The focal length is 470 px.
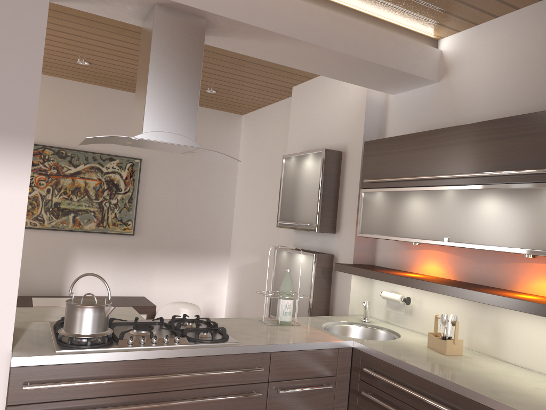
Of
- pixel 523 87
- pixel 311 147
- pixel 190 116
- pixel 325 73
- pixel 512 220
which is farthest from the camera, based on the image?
pixel 311 147

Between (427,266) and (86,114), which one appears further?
(86,114)

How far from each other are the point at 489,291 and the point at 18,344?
2075 millimetres

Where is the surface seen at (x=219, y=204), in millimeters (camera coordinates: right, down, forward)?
(-602, -9, 5364)

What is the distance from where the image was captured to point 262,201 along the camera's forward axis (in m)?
4.84

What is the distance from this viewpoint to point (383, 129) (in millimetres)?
3301

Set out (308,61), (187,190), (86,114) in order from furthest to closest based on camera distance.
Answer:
1. (187,190)
2. (86,114)
3. (308,61)

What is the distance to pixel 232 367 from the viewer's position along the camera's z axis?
2.17m

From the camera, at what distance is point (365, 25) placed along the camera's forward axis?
262 centimetres

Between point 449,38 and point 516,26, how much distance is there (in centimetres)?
44

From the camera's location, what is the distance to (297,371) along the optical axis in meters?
2.34

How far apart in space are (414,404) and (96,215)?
12.0ft

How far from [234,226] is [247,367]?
324cm

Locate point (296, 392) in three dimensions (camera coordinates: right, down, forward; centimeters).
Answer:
(11, 91, 230)

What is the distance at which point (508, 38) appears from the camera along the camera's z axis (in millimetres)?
2492

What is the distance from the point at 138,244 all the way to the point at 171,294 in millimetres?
659

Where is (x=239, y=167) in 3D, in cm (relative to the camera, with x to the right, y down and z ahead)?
(-39, -43, 544)

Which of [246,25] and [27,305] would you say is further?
[27,305]

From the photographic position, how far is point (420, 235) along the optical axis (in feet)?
8.17

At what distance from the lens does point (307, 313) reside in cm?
335

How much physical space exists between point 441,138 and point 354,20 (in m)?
0.80

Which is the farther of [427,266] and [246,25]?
[427,266]

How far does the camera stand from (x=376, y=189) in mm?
2828
